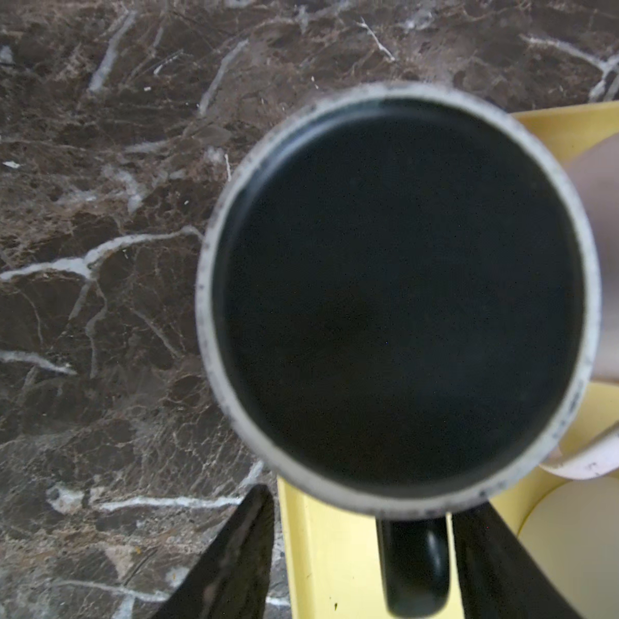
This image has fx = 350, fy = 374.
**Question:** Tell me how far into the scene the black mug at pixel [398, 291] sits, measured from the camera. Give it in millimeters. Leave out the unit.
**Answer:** 69

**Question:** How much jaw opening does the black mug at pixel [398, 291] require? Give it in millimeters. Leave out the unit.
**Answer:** 78

